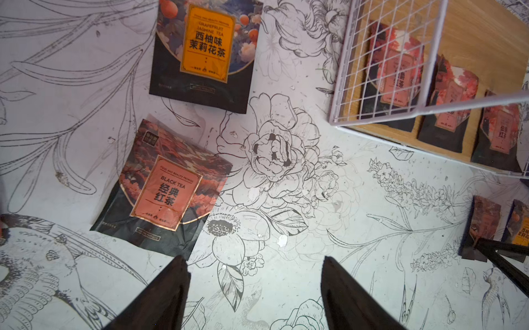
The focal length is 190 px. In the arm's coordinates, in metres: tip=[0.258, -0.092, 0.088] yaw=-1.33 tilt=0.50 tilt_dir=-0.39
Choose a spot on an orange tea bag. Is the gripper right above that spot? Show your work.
Orange tea bag: pixel (204, 51)
Going straight down, the gripper lands at: (229, 213)
Gap right in the image ≈ -0.019 m
Gap up in the image ≈ 0.129 m
Image right, in the arm's axes = (cos(yaw), sin(yaw)) = (cos(-1.33), sin(-1.33)) = (0.238, -0.971)
Image up, in the arm's axes = (-sin(yaw), cos(yaw)) = (0.971, 0.238)
Move = gap right · image right + gap up · image up = -0.019 · (0.238, -0.971) + 0.129 · (0.971, 0.238) = (0.121, 0.049) m
Target = tip + move = (0.258, -0.092) + (0.121, 0.049) = (0.379, -0.043) m
Distance to move = √(0.121² + 0.049²) = 0.131 m
Lined up (within 0.02 m)? 0.131 ≥ 0.02, so no
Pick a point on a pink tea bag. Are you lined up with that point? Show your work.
Pink tea bag: pixel (163, 185)
Going straight down, the gripper lands at: (229, 213)
Gap right in the image ≈ -0.054 m
Gap up in the image ≈ 0.029 m
Image right, in the arm's axes = (cos(yaw), sin(yaw)) = (cos(-1.33), sin(-1.33)) = (0.238, -0.971)
Image up, in the arm's axes = (-sin(yaw), cos(yaw)) = (0.971, 0.238)
Move = gap right · image right + gap up · image up = -0.054 · (0.238, -0.971) + 0.029 · (0.971, 0.238) = (0.015, 0.059) m
Target = tip + move = (0.258, -0.092) + (0.015, 0.059) = (0.273, -0.033) m
Distance to move = √(0.015² + 0.059²) = 0.061 m
Lined up (within 0.02 m)? 0.061 ≥ 0.02, so no
